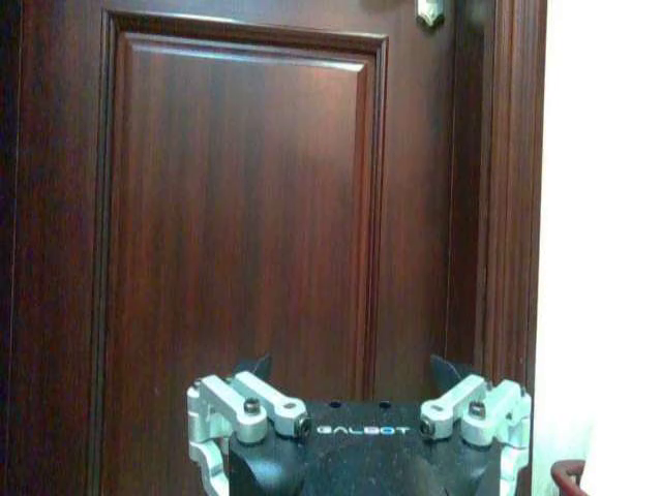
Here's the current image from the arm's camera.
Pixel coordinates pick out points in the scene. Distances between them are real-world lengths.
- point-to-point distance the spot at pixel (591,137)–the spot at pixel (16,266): 828 mm
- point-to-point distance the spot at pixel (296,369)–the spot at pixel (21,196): 445 mm
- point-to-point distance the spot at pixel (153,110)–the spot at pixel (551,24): 581 mm
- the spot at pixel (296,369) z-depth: 534 mm
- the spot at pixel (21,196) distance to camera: 482 mm
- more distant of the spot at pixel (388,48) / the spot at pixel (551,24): the spot at pixel (388,48)
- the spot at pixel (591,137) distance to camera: 462 mm
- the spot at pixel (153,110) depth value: 506 mm
